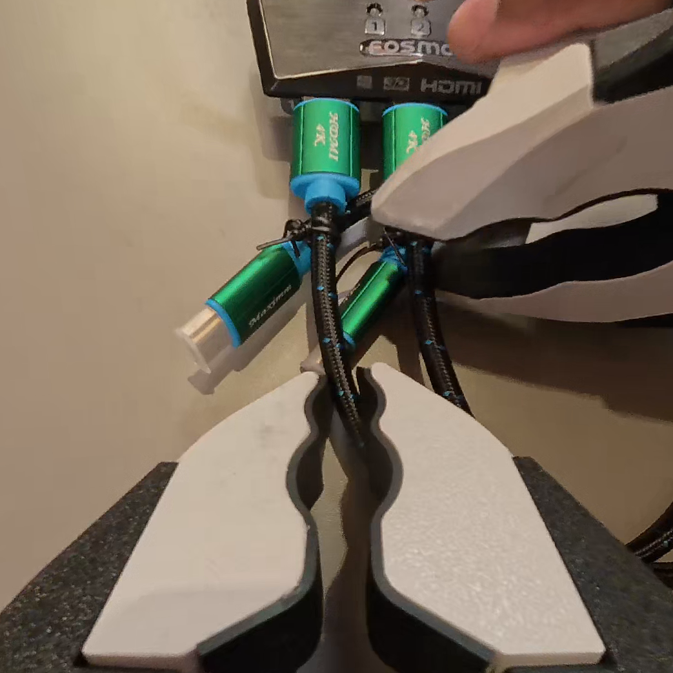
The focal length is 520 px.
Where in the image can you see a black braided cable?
[331,324]

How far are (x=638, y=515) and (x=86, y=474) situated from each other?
0.532ft

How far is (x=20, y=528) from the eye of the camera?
13.3 cm

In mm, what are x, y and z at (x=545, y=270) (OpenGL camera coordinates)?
(55, 16, -140)

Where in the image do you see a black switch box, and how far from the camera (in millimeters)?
(328, 22), 160 millimeters

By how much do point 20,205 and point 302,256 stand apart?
8.9 centimetres

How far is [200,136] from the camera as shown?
0.180 metres

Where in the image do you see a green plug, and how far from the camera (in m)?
(324, 142), 0.151 m

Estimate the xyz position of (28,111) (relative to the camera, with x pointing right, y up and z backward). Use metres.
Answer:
(-0.096, 0.067, -0.177)

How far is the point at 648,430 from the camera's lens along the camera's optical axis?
0.160 metres

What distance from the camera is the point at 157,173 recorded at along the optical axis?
17.4cm

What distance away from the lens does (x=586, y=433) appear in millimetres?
157

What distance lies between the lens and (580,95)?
0.096 m

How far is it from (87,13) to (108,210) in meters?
0.072

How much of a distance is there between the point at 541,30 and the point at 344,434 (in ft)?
0.341

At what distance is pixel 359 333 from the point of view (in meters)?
0.144

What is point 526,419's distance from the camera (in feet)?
0.516
